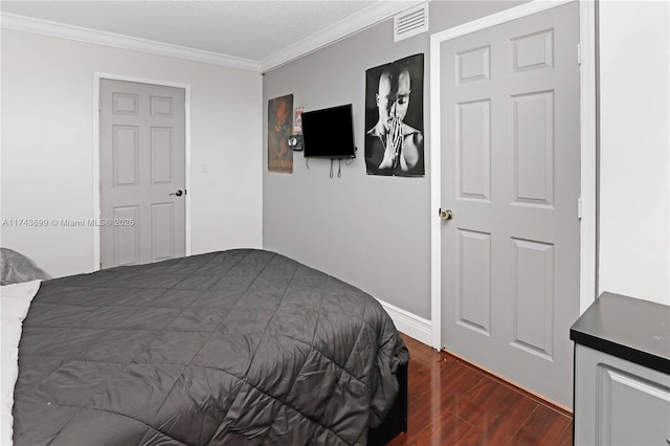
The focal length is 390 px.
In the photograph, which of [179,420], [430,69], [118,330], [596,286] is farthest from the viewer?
[430,69]

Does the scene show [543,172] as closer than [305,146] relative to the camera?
Yes

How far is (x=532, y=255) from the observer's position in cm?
212

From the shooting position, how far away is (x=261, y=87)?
4.71 meters

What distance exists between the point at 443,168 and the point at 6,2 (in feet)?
11.9

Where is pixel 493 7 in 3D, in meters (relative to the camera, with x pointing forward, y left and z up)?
(2.21, -0.90, 1.23)

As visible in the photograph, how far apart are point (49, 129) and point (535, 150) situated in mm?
3917

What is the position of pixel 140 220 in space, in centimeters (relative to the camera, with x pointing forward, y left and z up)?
(404, 203, 3)

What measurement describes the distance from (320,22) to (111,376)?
3.14 metres

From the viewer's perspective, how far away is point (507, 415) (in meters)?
1.98

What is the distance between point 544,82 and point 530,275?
3.38ft

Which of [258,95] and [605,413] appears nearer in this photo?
[605,413]

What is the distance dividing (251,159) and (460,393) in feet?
11.5

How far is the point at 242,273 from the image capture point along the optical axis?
2.06m

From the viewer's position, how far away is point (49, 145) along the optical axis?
11.4 feet

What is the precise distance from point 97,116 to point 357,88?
250cm

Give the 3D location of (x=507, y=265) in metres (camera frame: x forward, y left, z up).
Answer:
(2.25, -1.00, -0.25)

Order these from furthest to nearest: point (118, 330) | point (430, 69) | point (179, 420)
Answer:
point (430, 69) → point (118, 330) → point (179, 420)

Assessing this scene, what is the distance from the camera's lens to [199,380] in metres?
1.13

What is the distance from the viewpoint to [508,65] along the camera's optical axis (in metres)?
2.16

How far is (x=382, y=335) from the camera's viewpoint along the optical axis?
167cm

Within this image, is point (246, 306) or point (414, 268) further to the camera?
point (414, 268)

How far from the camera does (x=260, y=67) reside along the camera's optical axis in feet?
15.2
